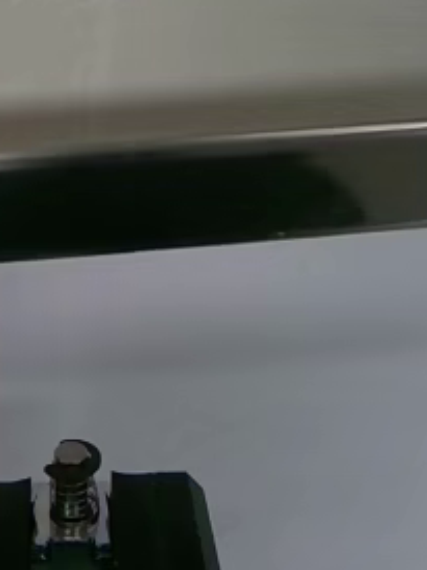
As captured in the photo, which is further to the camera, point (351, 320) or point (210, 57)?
point (351, 320)

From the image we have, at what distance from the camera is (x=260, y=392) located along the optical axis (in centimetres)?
13.2

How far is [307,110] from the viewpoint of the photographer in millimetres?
113

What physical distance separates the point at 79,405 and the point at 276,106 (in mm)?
53

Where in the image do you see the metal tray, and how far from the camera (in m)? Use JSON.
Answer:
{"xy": [121, 191], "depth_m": 0.081}

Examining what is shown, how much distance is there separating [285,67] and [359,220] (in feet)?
0.103

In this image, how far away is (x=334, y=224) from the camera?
0.087 meters

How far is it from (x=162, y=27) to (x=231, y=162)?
1.24 inches

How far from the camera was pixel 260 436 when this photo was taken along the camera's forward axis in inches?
5.36

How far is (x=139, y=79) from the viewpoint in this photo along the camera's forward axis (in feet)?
0.347

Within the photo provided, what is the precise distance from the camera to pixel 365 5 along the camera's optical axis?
0.107 m

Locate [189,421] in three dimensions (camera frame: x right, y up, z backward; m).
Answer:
(-0.004, -0.020, -0.132)

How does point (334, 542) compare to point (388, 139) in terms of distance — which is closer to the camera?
point (388, 139)

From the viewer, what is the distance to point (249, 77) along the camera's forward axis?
109 mm

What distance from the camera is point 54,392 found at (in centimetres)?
12.5

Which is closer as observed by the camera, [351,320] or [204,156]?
[204,156]

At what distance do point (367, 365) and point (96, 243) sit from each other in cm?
6.3

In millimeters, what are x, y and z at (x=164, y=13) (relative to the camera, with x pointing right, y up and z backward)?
(-6, 35, -102)
